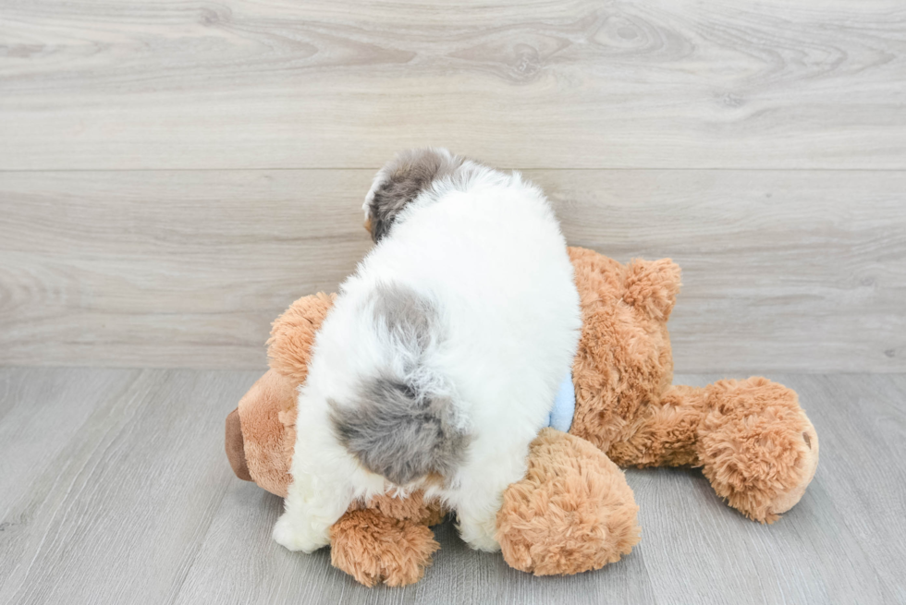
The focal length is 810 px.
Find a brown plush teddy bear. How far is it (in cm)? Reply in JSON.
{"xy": [564, 465], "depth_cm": 61.2}
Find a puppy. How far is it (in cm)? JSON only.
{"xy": [434, 348], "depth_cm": 54.6}
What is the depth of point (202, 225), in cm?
83.6
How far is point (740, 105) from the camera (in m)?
0.77
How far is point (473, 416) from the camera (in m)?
0.55
